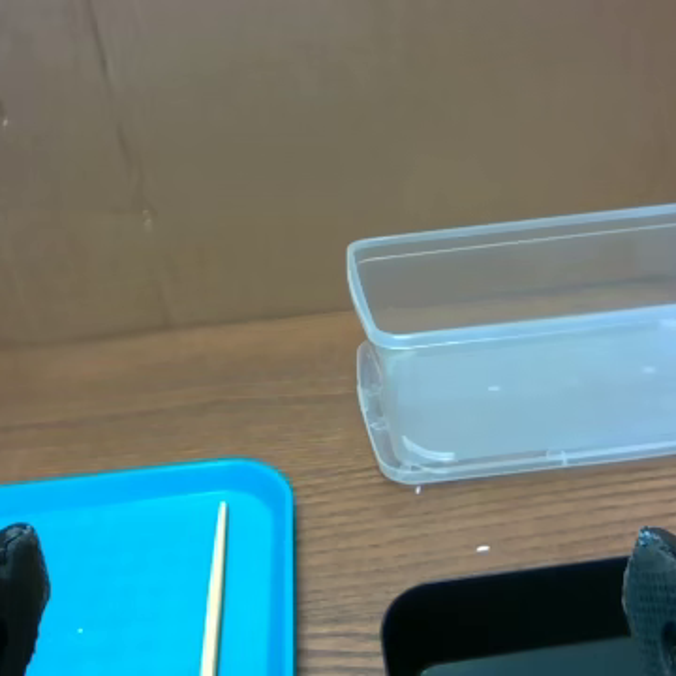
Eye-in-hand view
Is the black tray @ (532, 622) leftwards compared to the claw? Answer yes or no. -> no
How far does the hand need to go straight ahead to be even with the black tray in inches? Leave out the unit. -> 4.7
